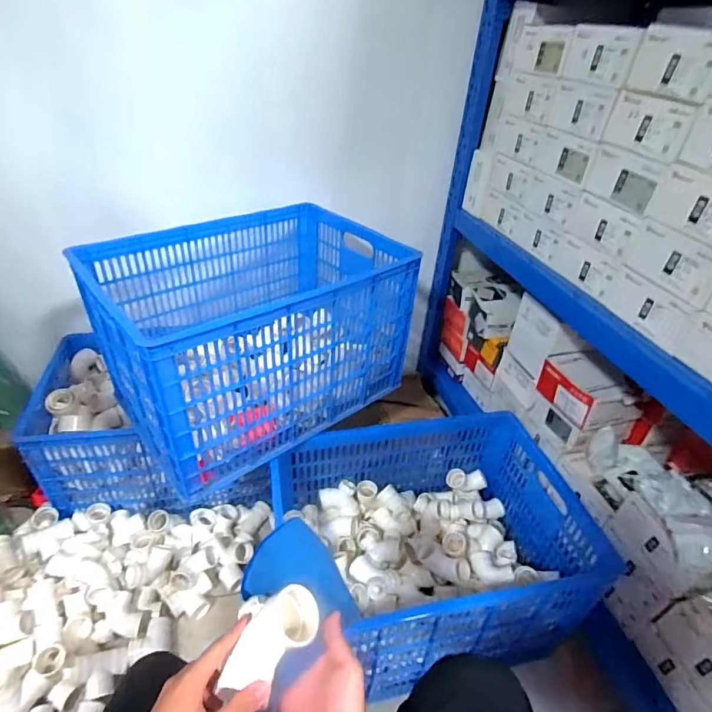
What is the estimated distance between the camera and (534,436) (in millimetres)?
1214

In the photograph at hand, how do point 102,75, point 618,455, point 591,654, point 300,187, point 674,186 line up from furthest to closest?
point 300,187 → point 102,75 → point 618,455 → point 591,654 → point 674,186

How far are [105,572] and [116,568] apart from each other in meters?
0.024

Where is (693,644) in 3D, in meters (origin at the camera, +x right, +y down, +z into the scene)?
(0.606, 0.518, 0.791)

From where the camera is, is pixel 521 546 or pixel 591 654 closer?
pixel 591 654

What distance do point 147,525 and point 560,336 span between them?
3.962ft

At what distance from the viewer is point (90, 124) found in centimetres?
128.3

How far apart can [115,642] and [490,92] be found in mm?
1630

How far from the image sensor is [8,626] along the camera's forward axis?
3.046 ft

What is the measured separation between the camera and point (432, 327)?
168.8cm

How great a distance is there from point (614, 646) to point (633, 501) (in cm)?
32.1

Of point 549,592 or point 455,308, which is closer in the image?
point 549,592

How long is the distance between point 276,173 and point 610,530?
1417 millimetres

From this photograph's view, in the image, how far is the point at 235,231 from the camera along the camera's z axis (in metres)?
1.181

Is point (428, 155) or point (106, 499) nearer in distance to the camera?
point (106, 499)

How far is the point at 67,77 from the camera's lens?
1.202m

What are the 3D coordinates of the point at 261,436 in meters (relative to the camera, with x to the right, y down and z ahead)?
(-0.210, 0.180, 0.981)

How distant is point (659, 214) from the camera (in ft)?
2.536

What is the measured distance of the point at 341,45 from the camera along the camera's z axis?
4.146 ft

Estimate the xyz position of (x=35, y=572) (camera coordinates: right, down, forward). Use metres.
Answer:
(-0.768, 0.519, 1.054)

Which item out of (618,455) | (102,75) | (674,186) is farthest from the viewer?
(102,75)

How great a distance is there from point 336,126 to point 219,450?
107.6 centimetres

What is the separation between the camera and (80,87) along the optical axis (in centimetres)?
122.7
